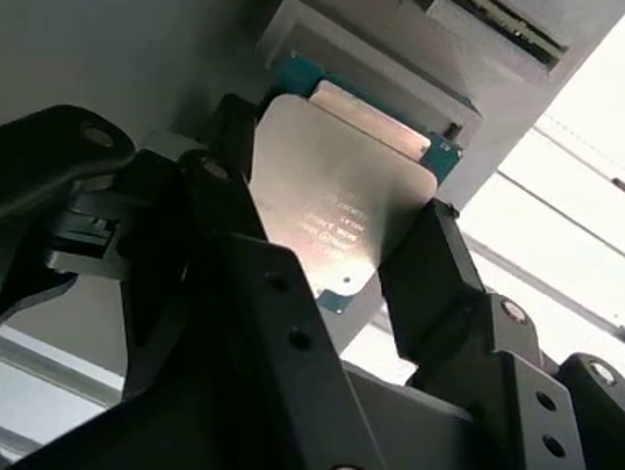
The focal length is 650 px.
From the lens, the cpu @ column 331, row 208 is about 143 millimeters away.
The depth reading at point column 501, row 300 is 123 millimeters.
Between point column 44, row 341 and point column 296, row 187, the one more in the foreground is point column 296, row 187.
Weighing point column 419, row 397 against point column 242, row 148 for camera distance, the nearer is point column 419, row 397.
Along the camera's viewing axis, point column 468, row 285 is 126 millimeters out.
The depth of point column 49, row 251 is 101 millimeters.
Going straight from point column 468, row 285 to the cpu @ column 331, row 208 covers 35 millimeters.
